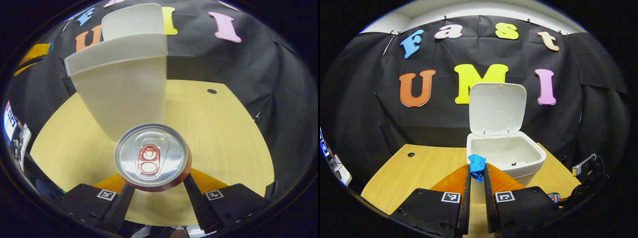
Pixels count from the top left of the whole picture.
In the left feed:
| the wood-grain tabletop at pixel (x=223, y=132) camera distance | 12.0 inches |
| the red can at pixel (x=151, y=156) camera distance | 3.5 inches |
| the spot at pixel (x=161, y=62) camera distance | 5.9 inches |
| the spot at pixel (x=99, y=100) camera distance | 7.3 inches |
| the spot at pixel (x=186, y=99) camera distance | 18.3 inches |
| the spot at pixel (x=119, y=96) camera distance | 7.1 inches |
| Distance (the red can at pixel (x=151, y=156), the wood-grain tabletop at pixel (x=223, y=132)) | 12.3 inches |
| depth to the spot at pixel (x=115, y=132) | 10.4 inches |
